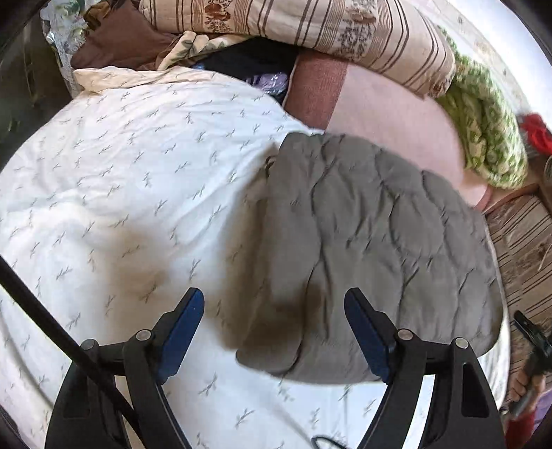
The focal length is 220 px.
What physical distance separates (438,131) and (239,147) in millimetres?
507

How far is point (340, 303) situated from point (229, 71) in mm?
509

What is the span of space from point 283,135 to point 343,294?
1.020 ft

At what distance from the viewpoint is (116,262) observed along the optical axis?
184 millimetres

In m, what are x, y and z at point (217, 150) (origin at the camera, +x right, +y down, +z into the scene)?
(-0.088, -0.113, 0.308)

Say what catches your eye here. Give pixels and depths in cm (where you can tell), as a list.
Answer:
- striped floral pillow [311, 28]
- pink flat cushion [392, 116]: 40.3 cm
- folded grey quilted garment [364, 236]: 18.5 cm
- white sprig-printed bedsheet [118, 172]: 24.1 cm

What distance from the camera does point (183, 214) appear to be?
0.785 feet

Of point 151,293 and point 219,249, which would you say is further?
point 219,249

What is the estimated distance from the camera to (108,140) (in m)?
0.26

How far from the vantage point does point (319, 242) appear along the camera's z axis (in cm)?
17.0

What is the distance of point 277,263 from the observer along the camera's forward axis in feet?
0.50

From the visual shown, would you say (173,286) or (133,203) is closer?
(173,286)

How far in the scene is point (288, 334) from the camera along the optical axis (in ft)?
0.43

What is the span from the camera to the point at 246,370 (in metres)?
0.17

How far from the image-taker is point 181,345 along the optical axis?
74 millimetres

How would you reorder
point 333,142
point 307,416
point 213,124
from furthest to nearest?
point 213,124 → point 333,142 → point 307,416

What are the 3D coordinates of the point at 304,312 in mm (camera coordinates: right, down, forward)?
(20, 60, 139)

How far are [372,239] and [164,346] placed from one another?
0.18 m
